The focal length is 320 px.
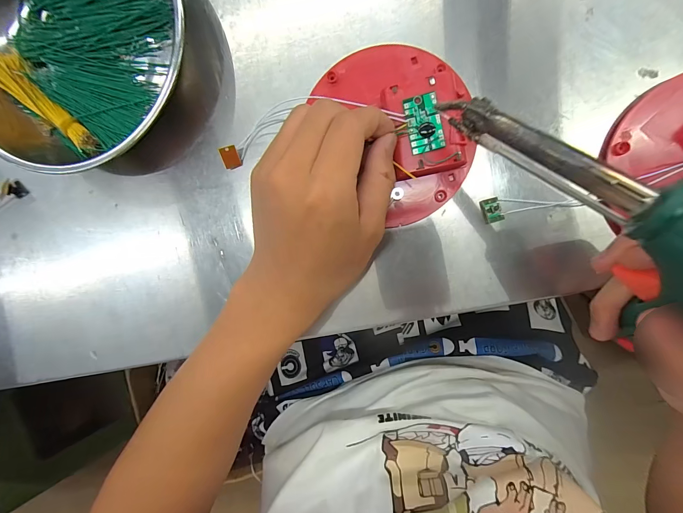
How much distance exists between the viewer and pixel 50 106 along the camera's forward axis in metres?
0.245

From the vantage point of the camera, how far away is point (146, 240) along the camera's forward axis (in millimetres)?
257

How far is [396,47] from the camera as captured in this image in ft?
0.724

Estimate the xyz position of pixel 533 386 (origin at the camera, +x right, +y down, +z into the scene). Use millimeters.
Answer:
(204, 139, 340)

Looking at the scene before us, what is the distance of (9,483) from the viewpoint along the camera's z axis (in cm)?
69.0

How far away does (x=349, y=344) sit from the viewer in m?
0.380

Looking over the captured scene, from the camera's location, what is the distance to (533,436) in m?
0.300

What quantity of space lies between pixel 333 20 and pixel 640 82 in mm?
210

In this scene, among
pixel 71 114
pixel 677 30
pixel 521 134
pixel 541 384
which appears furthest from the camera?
pixel 541 384

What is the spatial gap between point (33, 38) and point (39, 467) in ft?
3.221

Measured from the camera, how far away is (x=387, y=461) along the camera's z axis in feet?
0.950

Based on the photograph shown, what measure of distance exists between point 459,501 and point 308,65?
1.090ft

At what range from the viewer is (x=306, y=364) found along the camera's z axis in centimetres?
37.9

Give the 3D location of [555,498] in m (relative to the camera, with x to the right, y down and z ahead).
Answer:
(0.171, 0.193, 0.254)

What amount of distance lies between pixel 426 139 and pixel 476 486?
254 mm

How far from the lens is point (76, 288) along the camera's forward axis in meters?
0.269

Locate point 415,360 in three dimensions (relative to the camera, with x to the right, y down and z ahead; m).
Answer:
(0.080, 0.113, 0.346)

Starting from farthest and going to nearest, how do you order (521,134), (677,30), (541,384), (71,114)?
1. (541,384)
2. (71,114)
3. (677,30)
4. (521,134)

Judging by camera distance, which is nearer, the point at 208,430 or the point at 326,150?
the point at 326,150

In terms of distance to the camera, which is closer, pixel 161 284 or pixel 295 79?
pixel 295 79

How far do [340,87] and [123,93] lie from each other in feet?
0.558

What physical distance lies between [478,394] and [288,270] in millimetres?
230

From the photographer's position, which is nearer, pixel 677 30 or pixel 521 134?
pixel 521 134
